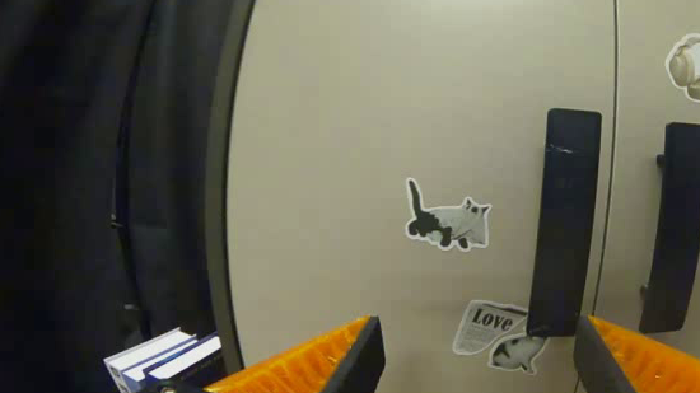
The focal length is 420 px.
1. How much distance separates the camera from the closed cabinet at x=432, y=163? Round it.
20 cm.
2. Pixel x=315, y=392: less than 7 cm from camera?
No.
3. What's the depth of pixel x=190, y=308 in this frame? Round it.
72 cm.
